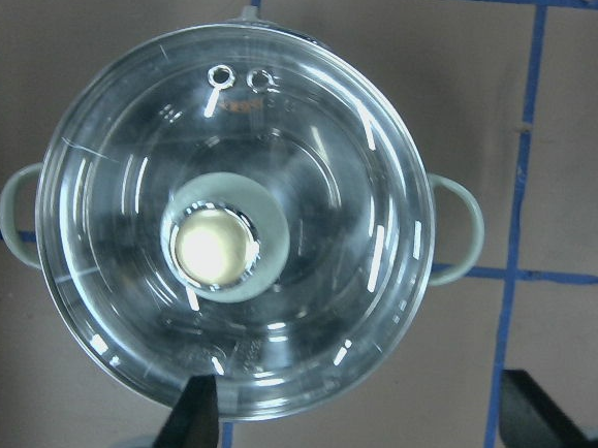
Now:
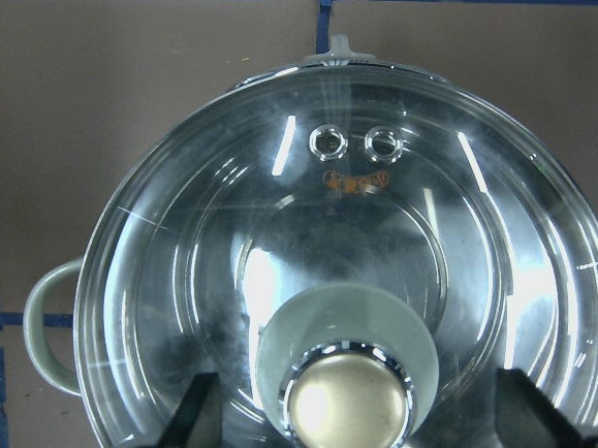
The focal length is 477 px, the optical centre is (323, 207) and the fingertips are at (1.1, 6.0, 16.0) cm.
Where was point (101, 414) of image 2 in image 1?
[54, 275]
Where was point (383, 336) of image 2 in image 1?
[250, 210]
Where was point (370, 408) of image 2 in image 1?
[230, 247]
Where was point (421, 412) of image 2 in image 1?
[275, 266]
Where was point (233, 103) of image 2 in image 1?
[160, 47]
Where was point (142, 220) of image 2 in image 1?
[90, 135]
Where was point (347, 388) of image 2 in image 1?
[218, 232]
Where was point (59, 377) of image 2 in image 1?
[25, 253]
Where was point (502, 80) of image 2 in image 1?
[398, 55]
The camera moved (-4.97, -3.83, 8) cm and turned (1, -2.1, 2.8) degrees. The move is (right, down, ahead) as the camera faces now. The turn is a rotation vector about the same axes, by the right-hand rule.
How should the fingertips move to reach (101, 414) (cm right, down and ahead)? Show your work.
Same point in image 1: (54, 275)
Lens distortion: small
Corrected for the turn = (54, 275) rotated by (-1, 2.1, -2.8) degrees = (80, 295)
Disparity in y = 295 − 414 = -119 px
Pixels from centre = 295 − 207 = 88 px
Depth = (focal length × move down − pixels from centre × move ahead) / disparity = (477 × (-3.83) − 88 × 8) / (-119) = (-1826.91 − 704) / (-119) = -2530.91 / (-119) = 21.3 cm
Right of the camera = (x − centre x) × depth / focal length = (101 − 323) × 21.3 / 477 = -9.9 cm
Down from the camera = (y − centre y) × depth / focal length = (414 − 207) × 21.3 / 477 = 9.2 cm
Offset = (right, down, depth) − fingertips = (-9.9, 9.2, 21.3) − (1.1, 6.0, 16.0) = (-11.0, 3.2, 5.3) cm
Is that point where the fingertips would close? no
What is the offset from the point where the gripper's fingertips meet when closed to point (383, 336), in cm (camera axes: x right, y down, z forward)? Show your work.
Same point in image 1: (250, 210)
Lens distortion: small
Corrected for the turn = (250, 210) rotated by (-1, 2.1, -2.8) degrees = (268, 221)
Disparity in x = 268 − 383 = -115 px
Pixels from centre = 268 − 323 = -55 px
Depth = (focal length × move right − pixels from centre × move ahead) / disparity = (477 × (-4.97) − (-55) × 8) / (-115) = (-2370.69 − (-440)) / (-115) = -1930.69 / (-115) = 16.8 cm
Right of the camera = (x − centre x) × depth / focal length = (383 − 323) × 16.8 / 477 = 2.1 cm
Down from the camera = (y − centre y) × depth / focal length = (336 − 207) × 16.8 / 477 = 4.5 cm
Offset = (right, down, depth) − fingertips = (2.1, 4.5, 16.8) − (1.1, 6.0, 16.0) = (1.0, -1.5, 0.8) cm
Is that point where the fingertips would close? maybe
